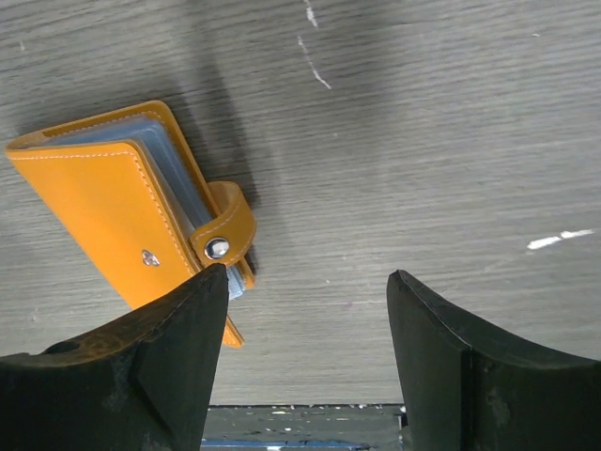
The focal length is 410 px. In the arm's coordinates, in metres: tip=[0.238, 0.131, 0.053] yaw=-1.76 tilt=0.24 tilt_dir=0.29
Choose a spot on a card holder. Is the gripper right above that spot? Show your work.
Card holder: pixel (156, 223)
Where the gripper would land: (319, 204)
Error right in the picture ≈ -0.057 m
Error up in the picture ≈ 0.014 m, after correcting for the viewing angle (in raw pixels, the point is below the landing spot)
Picture right, in the arm's axes = (cos(yaw), sin(yaw)) = (cos(-1.76), sin(-1.76)) = (-0.188, -0.982)
Picture up, in the arm's axes = (-sin(yaw), cos(yaw)) = (0.982, -0.188)
Move = error right × picture right + error up × picture up = -0.057 × (-0.188, -0.982) + 0.014 × (0.982, -0.188) = (0.024, 0.053) m
New position = tip + move = (0.238, 0.131) + (0.024, 0.053) = (0.262, 0.184) m
Distance to move = √(0.024² + 0.053²) = 0.058 m
Lined up (within 0.02 m)? 0.058 ≥ 0.02, so no
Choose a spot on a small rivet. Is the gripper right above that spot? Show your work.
Small rivet: pixel (217, 248)
Where the gripper would land: (319, 204)
Error right in the picture ≈ -0.036 m
Error up in the picture ≈ 0.001 m
Picture right, in the arm's axes = (cos(yaw), sin(yaw)) = (cos(-1.76), sin(-1.76)) = (-0.188, -0.982)
Picture up, in the arm's axes = (-sin(yaw), cos(yaw)) = (0.982, -0.188)
Move = error right × picture right + error up × picture up = -0.036 × (-0.188, -0.982) + 0.001 × (0.982, -0.188) = (0.008, 0.035) m
New position = tip + move = (0.238, 0.131) + (0.008, 0.035) = (0.246, 0.166) m
Distance to move = √(0.008² + 0.035²) = 0.036 m
Lined up (within 0.02 m)? 0.036 ≥ 0.02, so no
